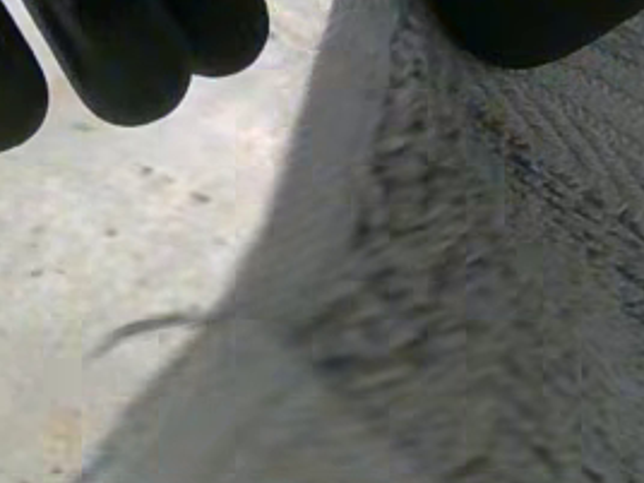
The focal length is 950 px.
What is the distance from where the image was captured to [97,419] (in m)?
0.595

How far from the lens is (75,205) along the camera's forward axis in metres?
0.684

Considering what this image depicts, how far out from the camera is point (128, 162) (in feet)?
2.262

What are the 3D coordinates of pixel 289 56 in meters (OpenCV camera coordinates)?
(-0.024, -0.137, 0.689)

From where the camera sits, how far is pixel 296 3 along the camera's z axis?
0.712 m

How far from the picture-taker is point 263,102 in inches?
26.63

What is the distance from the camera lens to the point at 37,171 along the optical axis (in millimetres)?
713

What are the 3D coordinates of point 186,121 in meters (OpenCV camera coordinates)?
(-0.101, -0.090, 0.691)

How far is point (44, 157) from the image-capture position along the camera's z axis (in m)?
0.719

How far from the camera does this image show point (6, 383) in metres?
0.629

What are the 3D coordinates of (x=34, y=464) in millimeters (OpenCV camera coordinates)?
(-180, 139, 594)

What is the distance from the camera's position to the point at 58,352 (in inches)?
24.71
